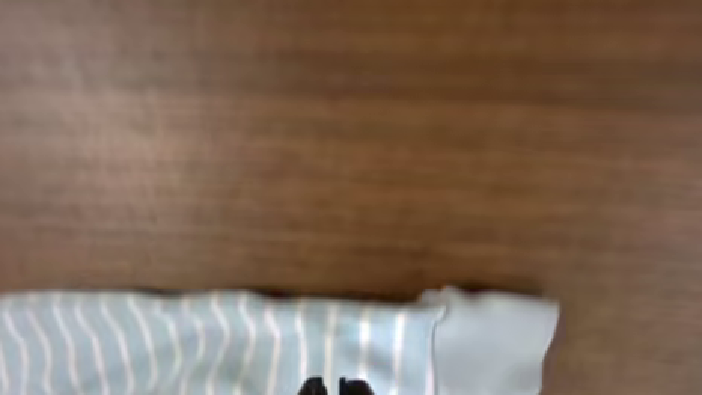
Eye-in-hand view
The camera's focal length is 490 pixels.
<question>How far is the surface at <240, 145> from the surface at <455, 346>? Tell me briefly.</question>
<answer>Estimated: 3.5 in.</answer>
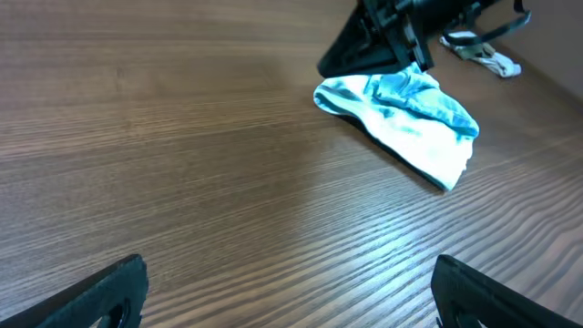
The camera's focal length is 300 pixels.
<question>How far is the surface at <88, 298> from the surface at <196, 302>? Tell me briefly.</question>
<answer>Estimated: 4.7 in.</answer>
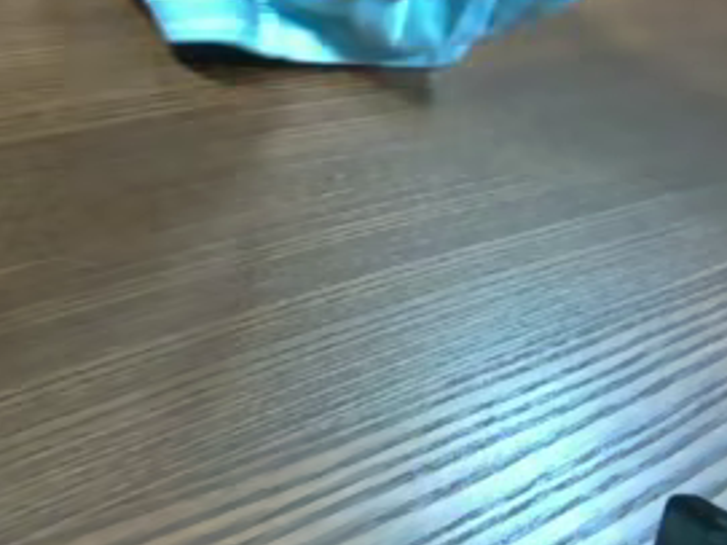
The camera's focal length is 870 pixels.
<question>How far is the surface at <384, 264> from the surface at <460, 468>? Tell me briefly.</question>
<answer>Estimated: 2.8 in.</answer>
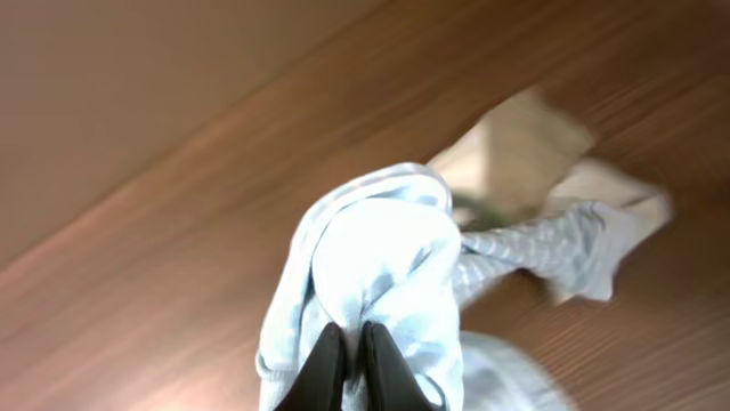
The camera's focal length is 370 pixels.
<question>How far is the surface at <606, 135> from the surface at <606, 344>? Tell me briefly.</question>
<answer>Estimated: 6.4 in.</answer>
